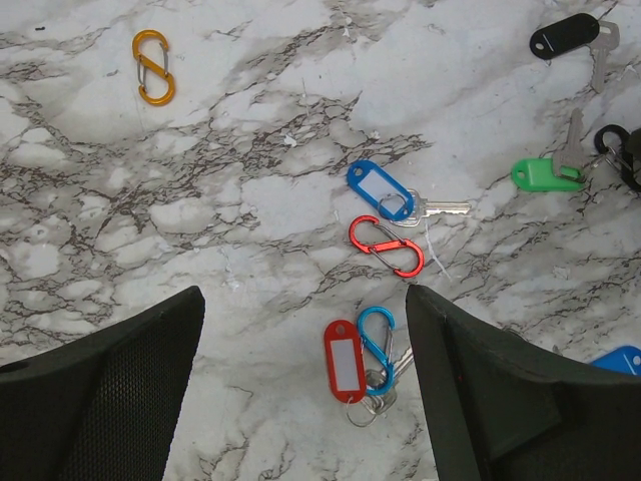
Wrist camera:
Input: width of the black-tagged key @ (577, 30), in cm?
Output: 2.1 cm.
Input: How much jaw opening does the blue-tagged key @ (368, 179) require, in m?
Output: 0.022 m.
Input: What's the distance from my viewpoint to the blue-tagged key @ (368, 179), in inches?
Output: 9.9 in.
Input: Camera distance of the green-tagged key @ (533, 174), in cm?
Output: 25.2 cm.
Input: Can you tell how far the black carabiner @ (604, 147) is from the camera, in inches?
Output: 10.0 in.
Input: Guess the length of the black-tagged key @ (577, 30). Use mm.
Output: 50 mm.
